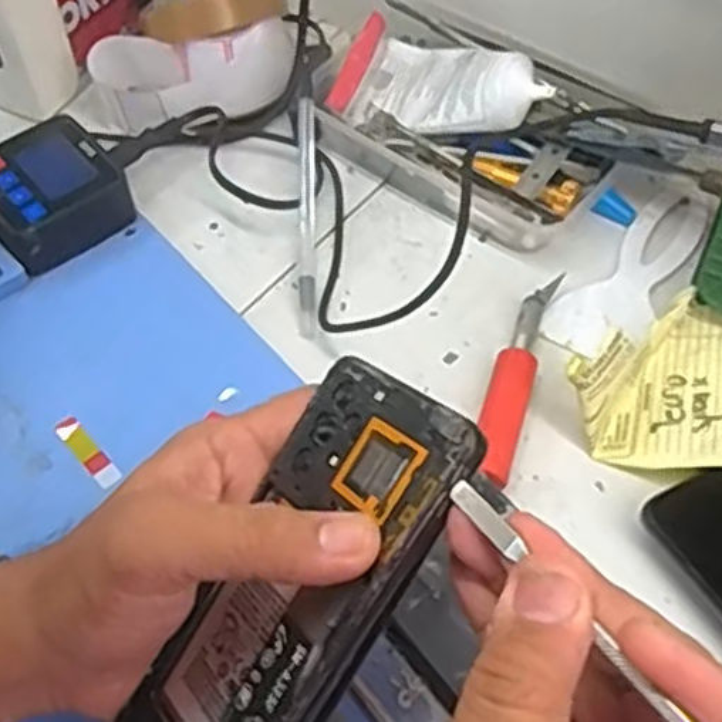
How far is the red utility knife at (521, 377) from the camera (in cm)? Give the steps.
Edges: (558, 275), (499, 485)
Physical size across the view ≈ 10.0 cm
Size in the image = √((558 − 499)² + (485 − 275)²) = 218 px
Focal length ≈ 940 px
Depth = focal length × physical size / size in the image = 940 × 10.0 / 218 = 43.1 cm
